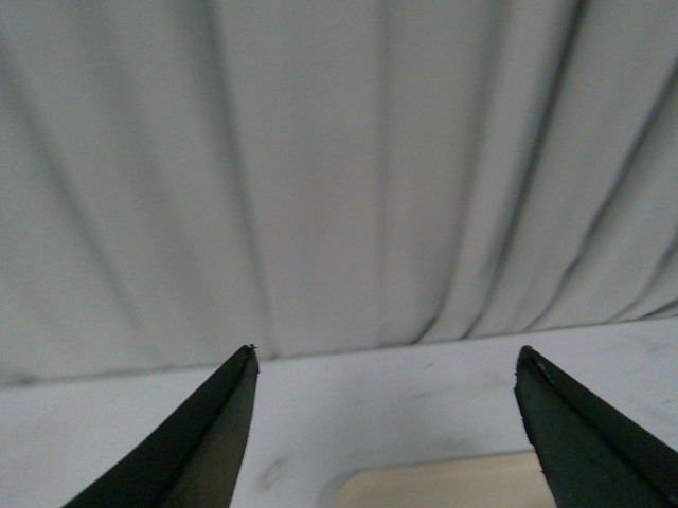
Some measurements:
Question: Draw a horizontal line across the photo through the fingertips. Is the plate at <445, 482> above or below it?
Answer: Below.

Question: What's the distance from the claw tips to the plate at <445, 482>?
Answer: About 33 cm.

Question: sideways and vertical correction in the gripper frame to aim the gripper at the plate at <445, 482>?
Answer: Right: 8 cm, down: 28 cm.

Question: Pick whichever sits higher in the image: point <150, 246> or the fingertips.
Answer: Point <150, 246>.

